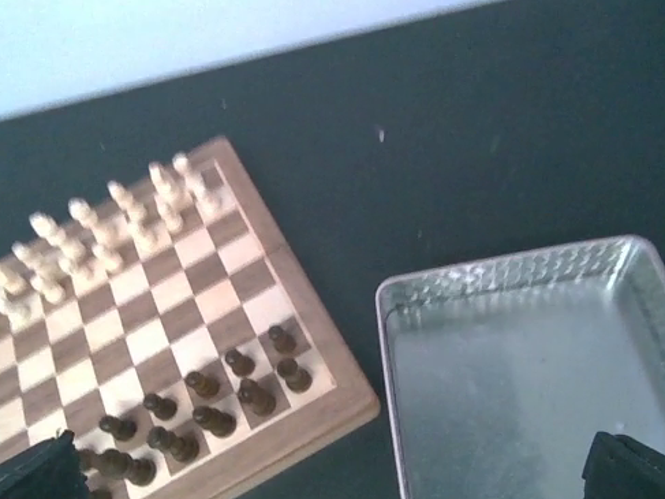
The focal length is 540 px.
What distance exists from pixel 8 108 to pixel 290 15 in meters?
0.377

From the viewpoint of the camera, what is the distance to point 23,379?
402 millimetres

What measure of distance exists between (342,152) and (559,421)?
28.3cm

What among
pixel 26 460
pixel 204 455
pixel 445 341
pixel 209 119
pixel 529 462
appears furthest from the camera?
pixel 209 119

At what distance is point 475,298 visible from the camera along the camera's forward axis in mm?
381

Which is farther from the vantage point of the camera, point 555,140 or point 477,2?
point 477,2

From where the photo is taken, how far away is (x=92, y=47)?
0.601 meters

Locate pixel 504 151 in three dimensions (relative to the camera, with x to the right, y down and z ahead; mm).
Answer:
(142, -81, 449)

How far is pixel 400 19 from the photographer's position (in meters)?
0.594

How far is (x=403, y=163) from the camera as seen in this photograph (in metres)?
0.465

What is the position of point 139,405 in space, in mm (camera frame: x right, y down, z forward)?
(-137, 111, 370)

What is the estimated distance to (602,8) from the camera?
0.512 meters

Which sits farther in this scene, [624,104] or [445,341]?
[624,104]

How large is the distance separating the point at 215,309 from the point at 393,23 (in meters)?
0.359

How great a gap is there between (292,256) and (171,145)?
216mm

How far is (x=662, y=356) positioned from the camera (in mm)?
330

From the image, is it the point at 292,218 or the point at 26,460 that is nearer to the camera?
the point at 26,460

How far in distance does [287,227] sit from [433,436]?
208mm

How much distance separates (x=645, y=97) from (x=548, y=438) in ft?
0.969

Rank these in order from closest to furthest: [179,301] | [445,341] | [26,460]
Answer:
[26,460]
[445,341]
[179,301]

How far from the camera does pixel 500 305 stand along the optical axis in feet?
1.231

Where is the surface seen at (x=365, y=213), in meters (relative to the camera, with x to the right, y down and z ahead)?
(0.027, -0.029, 0.445)

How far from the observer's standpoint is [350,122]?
503 millimetres
